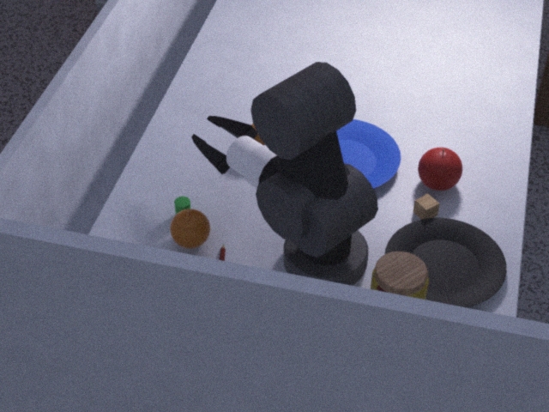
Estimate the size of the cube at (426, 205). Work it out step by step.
Real span ≈ 4.1 cm
Opposite edges: (417, 216), (433, 199)
Span in pixels = √((433 - 417)² + (216 - 199)²) = 23 px
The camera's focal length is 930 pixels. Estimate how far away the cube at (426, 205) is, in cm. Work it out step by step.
Depth = focal length × real span / span in pixels = 930 × 4.1 / 23 = 165.8 cm
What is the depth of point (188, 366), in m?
1.046
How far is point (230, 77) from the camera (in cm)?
194.9
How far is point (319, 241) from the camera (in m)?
1.447
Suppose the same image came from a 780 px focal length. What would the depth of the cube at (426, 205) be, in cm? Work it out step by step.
Depth = focal length × real span / span in pixels = 780 × 4.1 / 23 = 139.0 cm
